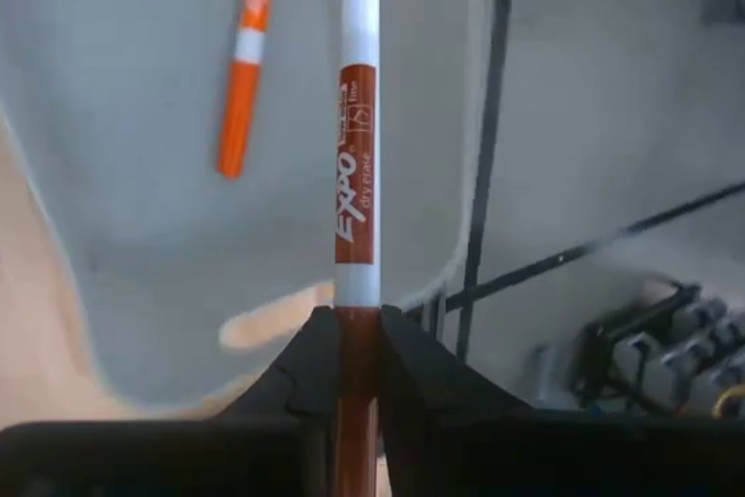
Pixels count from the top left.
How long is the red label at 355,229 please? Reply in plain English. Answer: I'd say 4.8 cm.
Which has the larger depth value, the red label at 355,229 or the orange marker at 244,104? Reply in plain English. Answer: I think the orange marker.
